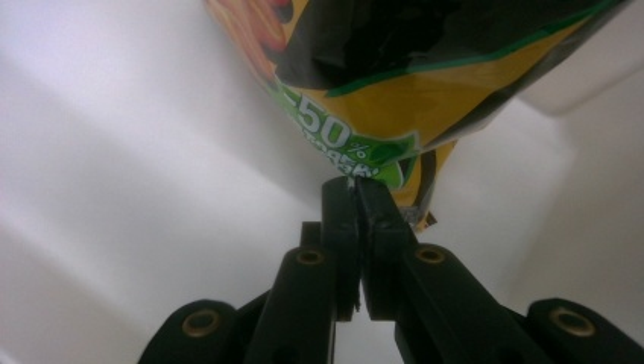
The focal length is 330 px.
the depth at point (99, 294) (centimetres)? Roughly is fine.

12

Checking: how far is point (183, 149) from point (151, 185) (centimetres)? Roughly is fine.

2

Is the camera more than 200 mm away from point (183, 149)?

no

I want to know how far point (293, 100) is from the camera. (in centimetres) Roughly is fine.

7

